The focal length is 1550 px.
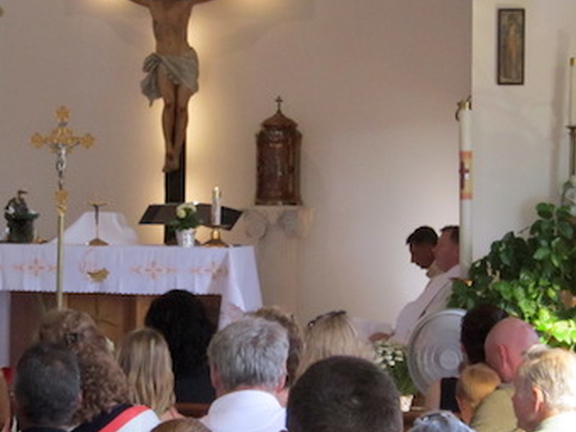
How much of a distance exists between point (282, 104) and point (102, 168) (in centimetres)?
155

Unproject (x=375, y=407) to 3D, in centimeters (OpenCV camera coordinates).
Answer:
(16, 36, 293)

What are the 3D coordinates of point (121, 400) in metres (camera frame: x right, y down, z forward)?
(-0.50, 0.55, 4.61)

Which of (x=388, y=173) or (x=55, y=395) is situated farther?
(x=388, y=173)

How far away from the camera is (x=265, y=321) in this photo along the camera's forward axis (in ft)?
15.1

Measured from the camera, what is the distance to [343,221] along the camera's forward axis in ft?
39.3

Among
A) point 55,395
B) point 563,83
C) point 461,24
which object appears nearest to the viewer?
point 55,395

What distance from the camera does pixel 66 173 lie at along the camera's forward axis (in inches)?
490

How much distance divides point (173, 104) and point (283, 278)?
5.20 ft

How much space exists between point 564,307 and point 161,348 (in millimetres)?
3578

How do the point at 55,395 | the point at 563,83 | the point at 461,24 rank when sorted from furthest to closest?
the point at 461,24, the point at 563,83, the point at 55,395

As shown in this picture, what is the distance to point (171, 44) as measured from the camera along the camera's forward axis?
11.8 m

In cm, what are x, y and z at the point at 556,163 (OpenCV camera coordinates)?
(145, -29, 852)

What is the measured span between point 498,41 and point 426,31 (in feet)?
10.8

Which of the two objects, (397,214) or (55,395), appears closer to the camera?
(55,395)

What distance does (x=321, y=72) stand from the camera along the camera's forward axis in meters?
12.0

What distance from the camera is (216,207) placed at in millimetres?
9858

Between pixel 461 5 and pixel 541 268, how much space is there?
4147mm

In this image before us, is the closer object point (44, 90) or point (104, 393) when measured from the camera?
point (104, 393)

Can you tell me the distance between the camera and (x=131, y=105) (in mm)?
12341

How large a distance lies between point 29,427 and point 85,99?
850cm

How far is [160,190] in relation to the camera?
12.2 meters

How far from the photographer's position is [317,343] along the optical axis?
5.15 m
